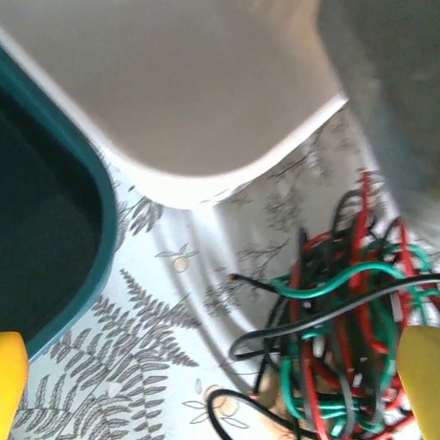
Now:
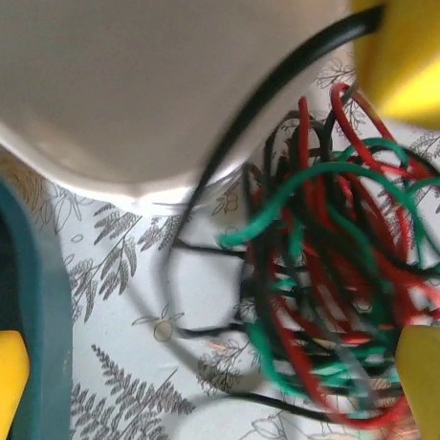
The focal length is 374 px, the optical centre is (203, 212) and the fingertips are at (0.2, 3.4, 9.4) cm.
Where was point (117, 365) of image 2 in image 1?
[140, 287]
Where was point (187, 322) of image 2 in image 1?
[200, 259]
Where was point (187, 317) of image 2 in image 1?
[202, 254]
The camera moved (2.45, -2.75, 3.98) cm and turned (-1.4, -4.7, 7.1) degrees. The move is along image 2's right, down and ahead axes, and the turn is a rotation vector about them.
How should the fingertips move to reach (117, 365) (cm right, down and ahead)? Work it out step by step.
In image 1: (140, 287)
Lens distortion: small
Without the rotation = (140, 287) rotated by (1.4, 4.7, -7.1) degrees = (180, 282)
Parallax in y = 282 − 365 = -83 px
Pixels from centre = 282 − 212 = 70 px
Depth = (focal length × move down − pixels from centre × move ahead) ÷ parallax = (374 × (-2.75) − 70 × 3.98) ÷ (-83) = (-1028.5 − 278.6) ÷ (-83) = -1307.1 ÷ (-83) = 15.7 cm
Right of the camera ≈ -3.7 cm
Down from the camera ≈ 6.6 cm
From the fingertips = (right, down, depth) − fingertips = (-3.7, 6.6, 15.7) − (0.2, 3.4, 9.4) = (-3.9, 3.2, 6.3) cm
Between the fingers? no
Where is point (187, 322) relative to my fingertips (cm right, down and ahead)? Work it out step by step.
In image 1: (200, 259)
Lens distortion: small
Without the rotation = (200, 259) rotated by (1.4, 4.7, -7.1) degrees = (236, 248)
Parallax in y = 248 − 322 = -74 px
Pixels from centre = 248 − 212 = 36 px
Depth = (focal length × move down − pixels from centre × move ahead) ÷ parallax = (374 × (-2.75) − 36 × 3.98) ÷ (-74) = (-1028.5 − 143.28) ÷ (-74) = -1171.78 ÷ (-74) = 15.8 cm
Right of the camera = (x − centre x) × depth ÷ focal length = (187 − 203) × 15.8 ÷ 374 = -0.7 cm
Down from the camera = (y − centre y) × depth ÷ focal length = (322 − 212) × 15.8 ÷ 374 = 4.6 cm
From the fingertips = (right, down, depth) − fingertips = (-0.7, 4.6, 15.8) − (0.2, 3.4, 9.4) = (-0.9, 1.2, 6.4) cm
Between the fingers? no
